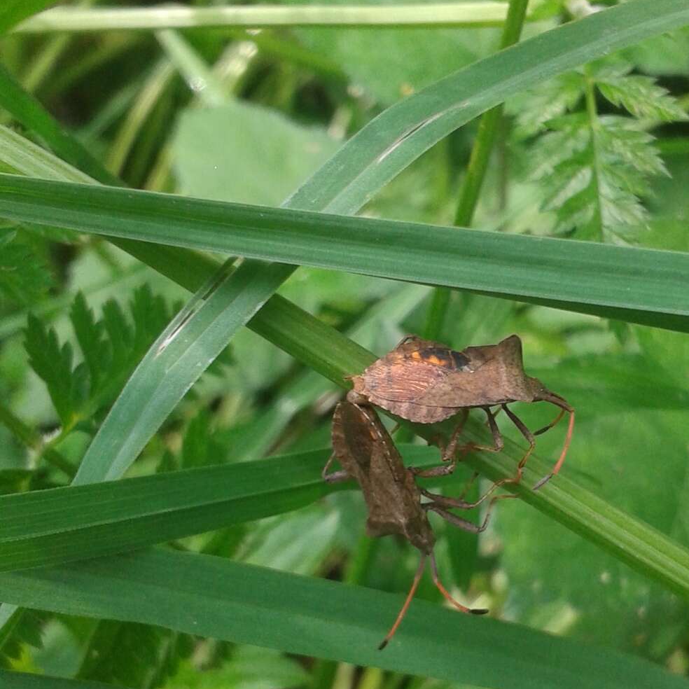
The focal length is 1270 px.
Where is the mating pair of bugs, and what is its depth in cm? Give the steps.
Pixel: (432, 402)
Endpoints: (380, 646), (507, 337)
Size in the image = sqrt((507 - 380)^2 + (646 - 337)^2) = 334 px
True size: about 2.2 cm
Depth = focal length * true size / size in the image = 1270 * 2.2 / 334 = 8.4 cm
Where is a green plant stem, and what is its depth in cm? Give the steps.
Pixel: (270, 18)
Endpoints: (20, 23), (507, 14)
Size in the image = sqrt((507 - 20)^2 + (23 - 14)^2) = 487 px
True size: about 4.5 cm
Depth = focal length * true size / size in the image = 1270 * 4.5 / 487 = 11.7 cm
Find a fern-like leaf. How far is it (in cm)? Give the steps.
Pixel: (596, 149)
Endpoints: (584, 237), (607, 61)
Size in the image = sqrt((607 - 584)^2 + (237 - 61)^2) = 177 px
True size: about 1.3 cm
Depth = focal length * true size / size in the image = 1270 * 1.3 / 177 = 9.3 cm
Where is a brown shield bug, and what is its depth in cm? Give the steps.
Pixel: (392, 491)
Endpoints: (340, 402), (466, 612)
Size in the image = sqrt((466 - 340)^2 + (612 - 402)^2) = 245 px
True size: about 1.6 cm
Depth = focal length * true size / size in the image = 1270 * 1.6 / 245 = 8.3 cm
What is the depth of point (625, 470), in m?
0.108
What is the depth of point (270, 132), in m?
0.158
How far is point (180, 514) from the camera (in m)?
0.079
